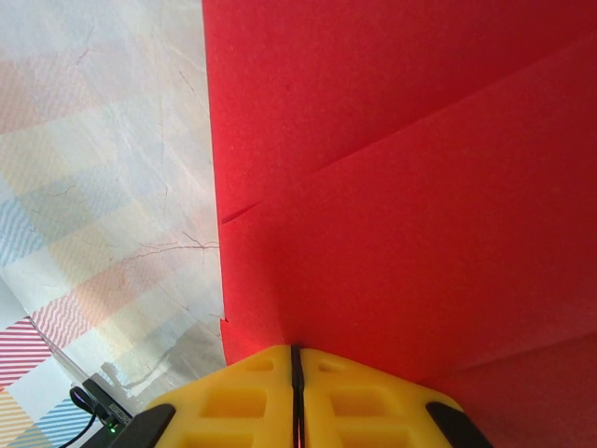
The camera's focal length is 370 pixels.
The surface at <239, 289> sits 9.2 centimetres from the camera.
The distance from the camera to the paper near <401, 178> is 5.1 centimetres.
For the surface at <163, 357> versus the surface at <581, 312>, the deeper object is the surface at <163, 357>.
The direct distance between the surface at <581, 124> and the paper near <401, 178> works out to 2.1 centimetres.
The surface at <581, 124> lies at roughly 3.6 centimetres from the camera.
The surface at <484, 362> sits 5.8 centimetres from the camera.
